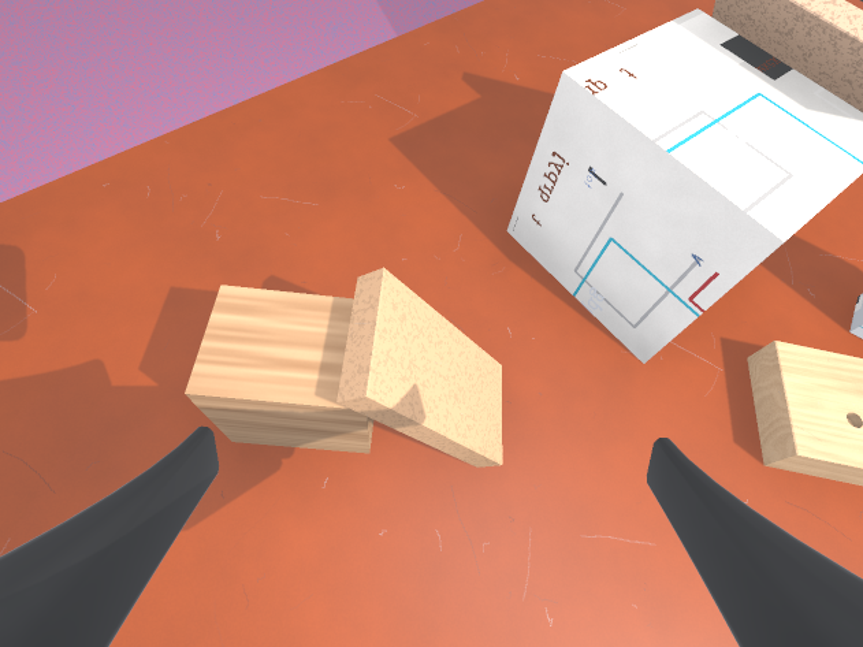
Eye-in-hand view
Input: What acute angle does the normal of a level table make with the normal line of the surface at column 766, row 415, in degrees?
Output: 90 degrees
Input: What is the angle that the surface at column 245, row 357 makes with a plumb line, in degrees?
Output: 90 degrees
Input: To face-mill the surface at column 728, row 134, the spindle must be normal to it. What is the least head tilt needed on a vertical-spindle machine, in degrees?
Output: 0 degrees
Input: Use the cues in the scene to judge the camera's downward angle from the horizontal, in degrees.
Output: 60 degrees
